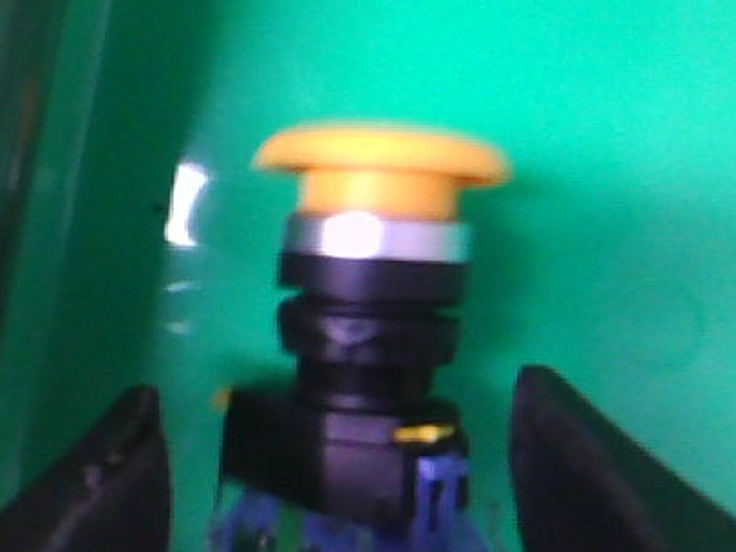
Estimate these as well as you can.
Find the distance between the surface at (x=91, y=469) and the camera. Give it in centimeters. 9 cm, roughly.
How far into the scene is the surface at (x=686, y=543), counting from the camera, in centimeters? Roughly 8 cm.
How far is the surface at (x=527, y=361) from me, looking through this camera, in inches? Roughly 7 in from the viewpoint.
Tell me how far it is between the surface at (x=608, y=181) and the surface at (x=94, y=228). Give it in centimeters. That's roughly 9 cm.
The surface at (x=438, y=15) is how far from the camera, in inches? Depth: 6 in.
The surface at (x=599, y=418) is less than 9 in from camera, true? yes
